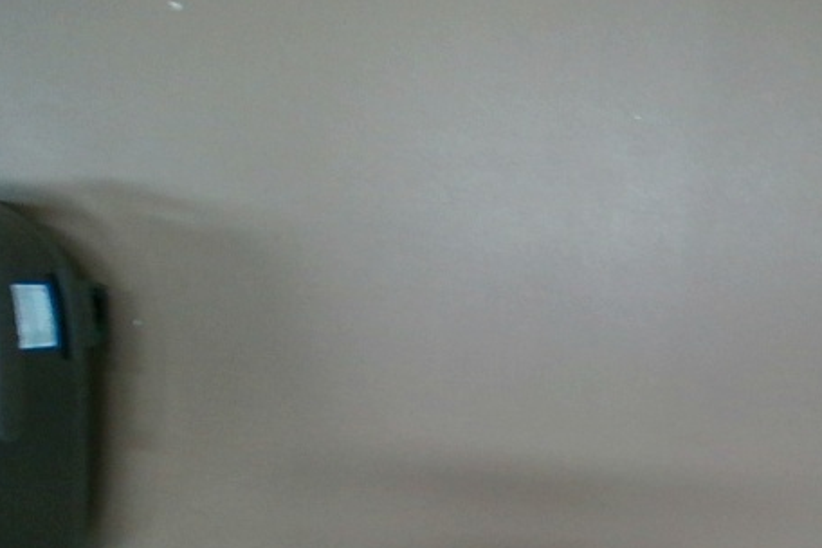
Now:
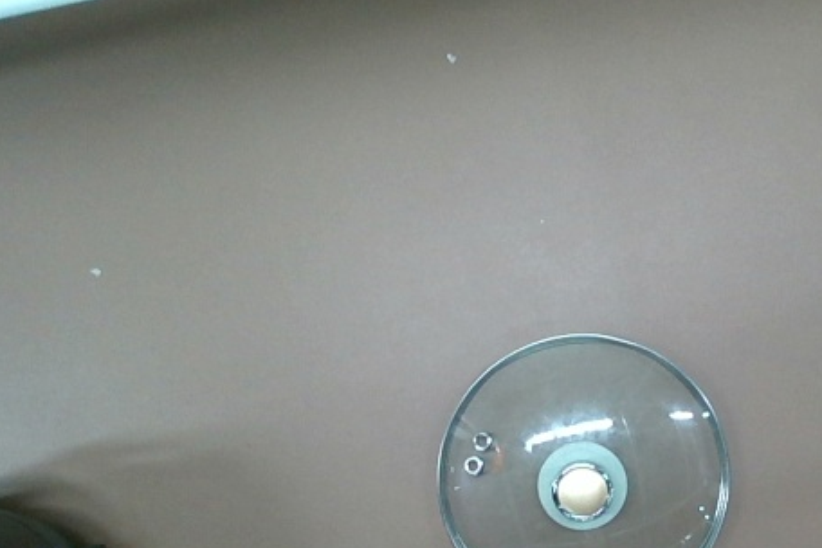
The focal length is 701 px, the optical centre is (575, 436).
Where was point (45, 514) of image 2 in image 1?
[56, 237]
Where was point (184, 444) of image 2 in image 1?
[214, 215]
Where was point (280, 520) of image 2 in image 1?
[285, 322]
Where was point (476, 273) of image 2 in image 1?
[555, 145]
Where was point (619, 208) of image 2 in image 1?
[717, 129]
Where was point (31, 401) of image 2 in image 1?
[72, 117]
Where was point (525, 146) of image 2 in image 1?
[647, 32]
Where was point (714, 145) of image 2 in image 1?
out of view
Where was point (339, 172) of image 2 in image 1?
out of view
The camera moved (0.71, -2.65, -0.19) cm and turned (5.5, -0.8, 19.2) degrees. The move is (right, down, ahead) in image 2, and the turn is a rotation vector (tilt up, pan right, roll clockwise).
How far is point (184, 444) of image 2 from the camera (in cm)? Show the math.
Match in image 1: (214, 215)
Lens distortion: small
Corrected for the turn = (214, 215) rotated by (-5.5, 0.8, -19.2) degrees = (192, 412)
Shift in y = 412 − 444 = -32 px
Pixels from centre = 412 − 436 = -24 px
Depth = (focal length × move down − pixels from centre × move ahead) ÷ shift = (701 × (-2.65) − (-24) × (-0.19)) ÷ (-32) = (-1857.65 − 4.56) ÷ (-32) = -1862.21 ÷ (-32) = 58.2 cm
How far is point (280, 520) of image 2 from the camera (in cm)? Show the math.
Match in image 1: (285, 322)
Lens distortion: small
Corrected for the turn = (285, 322) rotated by (-5.5, 0.8, -19.2) degrees = (287, 488)
Shift in y = 488 − 520 = -32 px
Pixels from centre = 488 − 436 = 52 px
Depth = (focal length × move down − pixels from centre × move ahead) ÷ shift = (701 × (-2.65) − 52 × (-0.19)) ÷ (-32) = (-1857.65 − (-9.88)) ÷ (-32) = -1847.77 ÷ (-32) = 57.7 cm
